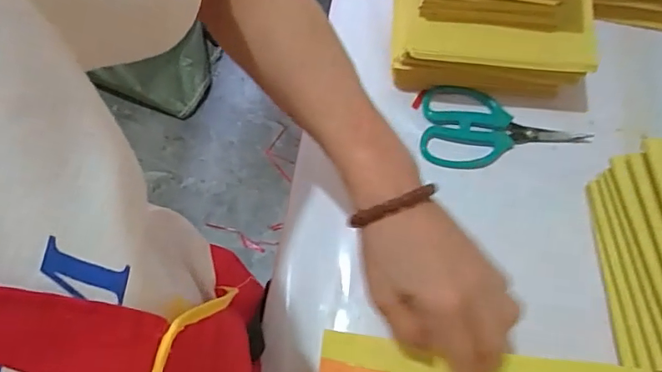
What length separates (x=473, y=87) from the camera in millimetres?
472

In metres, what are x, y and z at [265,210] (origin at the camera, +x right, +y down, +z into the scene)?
(-0.185, 0.070, 1.418)

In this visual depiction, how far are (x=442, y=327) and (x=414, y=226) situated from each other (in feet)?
0.199

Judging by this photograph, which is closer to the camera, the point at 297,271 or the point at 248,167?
the point at 297,271

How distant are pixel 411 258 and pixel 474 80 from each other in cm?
24.1

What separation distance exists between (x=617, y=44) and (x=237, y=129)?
1.142 m

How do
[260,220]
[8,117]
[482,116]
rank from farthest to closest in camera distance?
1. [260,220]
2. [482,116]
3. [8,117]

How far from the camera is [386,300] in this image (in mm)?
294

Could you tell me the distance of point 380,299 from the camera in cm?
29.5

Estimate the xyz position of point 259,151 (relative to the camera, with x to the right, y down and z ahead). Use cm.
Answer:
(-21.3, -10.3, 147.8)

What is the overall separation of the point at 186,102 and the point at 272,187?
0.367 m

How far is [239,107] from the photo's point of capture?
1.508m

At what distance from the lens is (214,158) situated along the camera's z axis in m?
1.477

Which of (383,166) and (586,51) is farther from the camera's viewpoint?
(586,51)

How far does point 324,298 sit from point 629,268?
24.4 cm

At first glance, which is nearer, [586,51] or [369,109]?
[369,109]

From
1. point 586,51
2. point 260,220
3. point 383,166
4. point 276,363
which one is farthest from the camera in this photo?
point 260,220

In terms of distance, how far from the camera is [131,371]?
0.536 feet

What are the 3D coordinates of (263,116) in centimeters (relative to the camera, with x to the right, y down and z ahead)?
(-20.3, -21.0, 149.6)

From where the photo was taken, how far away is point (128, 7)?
0.690 ft

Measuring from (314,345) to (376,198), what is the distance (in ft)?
0.531

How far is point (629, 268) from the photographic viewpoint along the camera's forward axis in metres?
0.394

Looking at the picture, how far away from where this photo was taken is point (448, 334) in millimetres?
291
